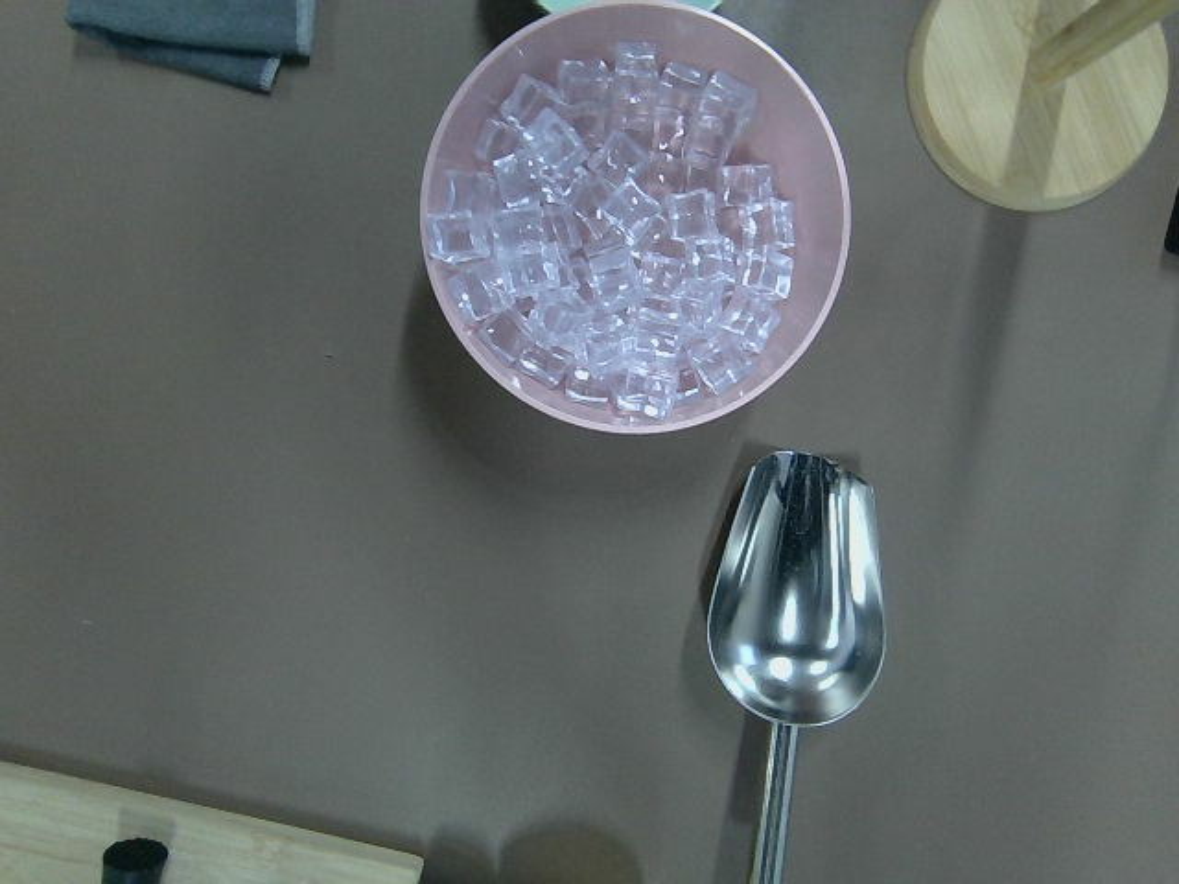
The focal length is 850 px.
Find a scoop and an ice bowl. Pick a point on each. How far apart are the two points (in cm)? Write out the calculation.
Scoop: at (796, 612), depth: about 47.0 cm
Ice bowl: at (793, 137), depth: about 41.6 cm
Gap across the image: about 24.4 cm
Depth gap = 47.0 - 41.6 = 5.4 cm
Total distance = sqrt(gap across the image^2 + depth gap^2) = sqrt(24.4^2 + 5.4^2) = 25.0 cm
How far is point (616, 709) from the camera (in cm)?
49.8
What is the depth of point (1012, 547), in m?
0.503
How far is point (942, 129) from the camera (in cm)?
48.1
